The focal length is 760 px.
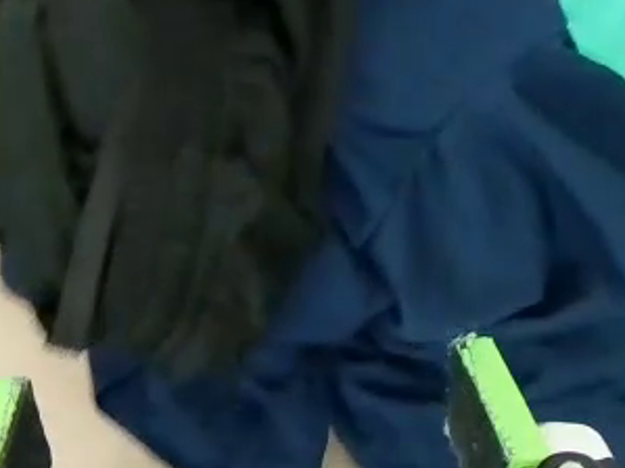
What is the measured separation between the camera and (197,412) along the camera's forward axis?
34.5 centimetres

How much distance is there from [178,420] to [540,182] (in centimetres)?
19.5

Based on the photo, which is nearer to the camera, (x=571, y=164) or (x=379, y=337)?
(x=571, y=164)

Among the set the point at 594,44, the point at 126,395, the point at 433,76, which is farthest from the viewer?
the point at 126,395

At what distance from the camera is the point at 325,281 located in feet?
0.947

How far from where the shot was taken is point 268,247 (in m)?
0.257

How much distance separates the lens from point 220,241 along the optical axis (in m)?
0.250

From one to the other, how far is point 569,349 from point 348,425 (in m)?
0.108

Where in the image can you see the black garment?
(159,103)

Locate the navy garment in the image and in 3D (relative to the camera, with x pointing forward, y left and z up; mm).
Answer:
[494,164], at (284, -70, 26)

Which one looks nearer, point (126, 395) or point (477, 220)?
point (477, 220)

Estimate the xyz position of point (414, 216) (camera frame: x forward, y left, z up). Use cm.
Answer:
(27.9, -3.8, 0.6)

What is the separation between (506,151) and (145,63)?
0.458ft

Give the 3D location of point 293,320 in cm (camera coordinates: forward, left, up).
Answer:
(30.1, 0.7, -3.5)

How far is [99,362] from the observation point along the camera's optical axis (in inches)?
13.75

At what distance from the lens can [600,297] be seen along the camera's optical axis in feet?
1.039

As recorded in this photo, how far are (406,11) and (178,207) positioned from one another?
110 mm

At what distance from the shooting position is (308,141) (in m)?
0.262

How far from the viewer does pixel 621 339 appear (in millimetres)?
338
